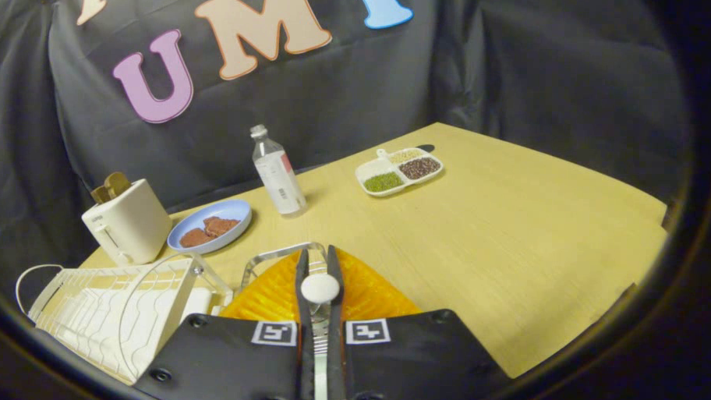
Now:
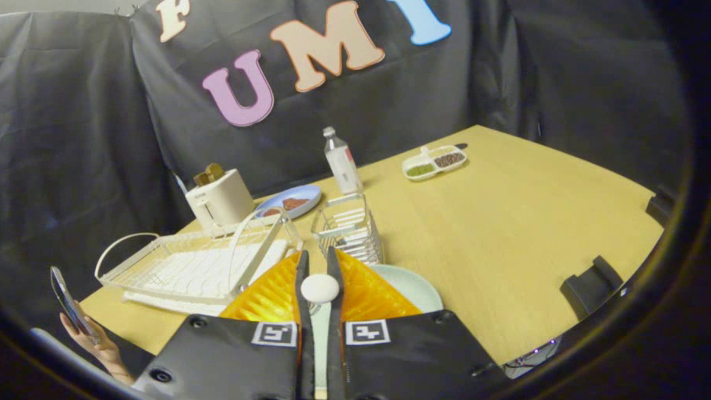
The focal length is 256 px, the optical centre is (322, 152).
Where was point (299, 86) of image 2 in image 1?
[225, 73]
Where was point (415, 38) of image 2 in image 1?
[369, 21]
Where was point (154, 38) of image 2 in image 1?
[72, 21]
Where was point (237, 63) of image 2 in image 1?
[153, 46]
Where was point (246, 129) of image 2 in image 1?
[161, 126]
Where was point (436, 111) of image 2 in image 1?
[390, 106]
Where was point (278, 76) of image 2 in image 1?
[200, 60]
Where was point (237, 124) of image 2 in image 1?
[151, 120]
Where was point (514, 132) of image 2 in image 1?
[478, 130]
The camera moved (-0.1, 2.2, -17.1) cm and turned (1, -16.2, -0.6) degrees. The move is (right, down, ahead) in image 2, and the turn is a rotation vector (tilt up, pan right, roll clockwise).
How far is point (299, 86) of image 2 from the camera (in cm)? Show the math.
In image 1: (225, 73)
Lens distortion: too large to triangulate
Depth ~ 92.2 cm
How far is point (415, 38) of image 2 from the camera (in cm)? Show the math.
In image 1: (369, 21)
Lens distortion: too large to triangulate
Depth ~ 77.7 cm
